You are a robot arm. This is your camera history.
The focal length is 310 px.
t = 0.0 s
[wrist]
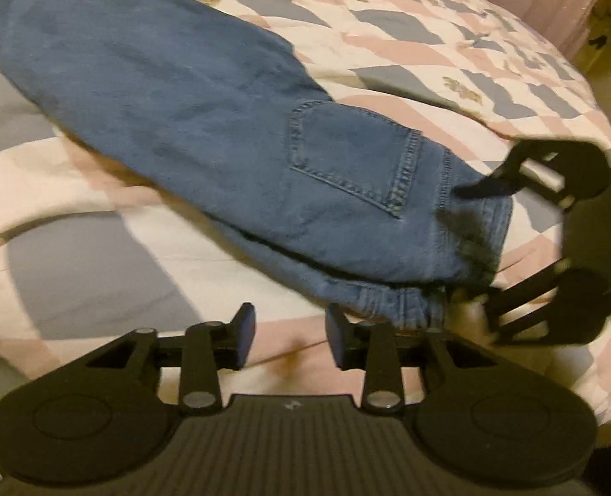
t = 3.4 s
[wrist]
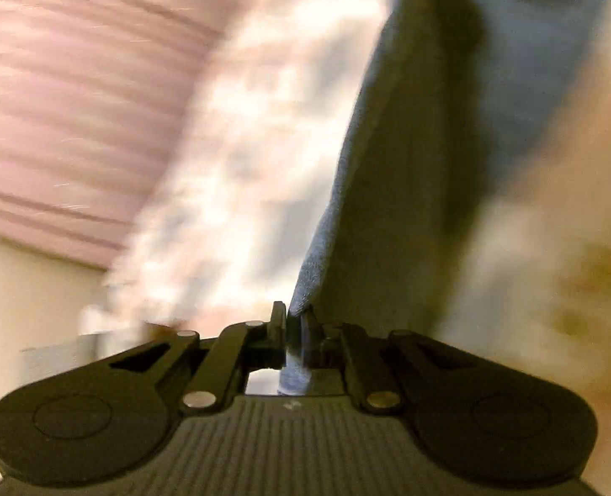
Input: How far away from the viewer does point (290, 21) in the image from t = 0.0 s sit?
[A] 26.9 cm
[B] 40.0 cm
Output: [B]
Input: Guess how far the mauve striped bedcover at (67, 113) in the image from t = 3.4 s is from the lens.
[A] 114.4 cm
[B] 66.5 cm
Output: [A]
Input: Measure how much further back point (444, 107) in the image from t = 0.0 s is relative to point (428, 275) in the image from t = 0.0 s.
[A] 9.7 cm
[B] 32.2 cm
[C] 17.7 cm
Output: [C]
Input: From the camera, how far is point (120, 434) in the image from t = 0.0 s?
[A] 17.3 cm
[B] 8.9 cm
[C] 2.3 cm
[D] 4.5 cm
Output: [D]
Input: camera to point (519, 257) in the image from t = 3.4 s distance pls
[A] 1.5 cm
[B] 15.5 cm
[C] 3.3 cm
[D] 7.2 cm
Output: [B]
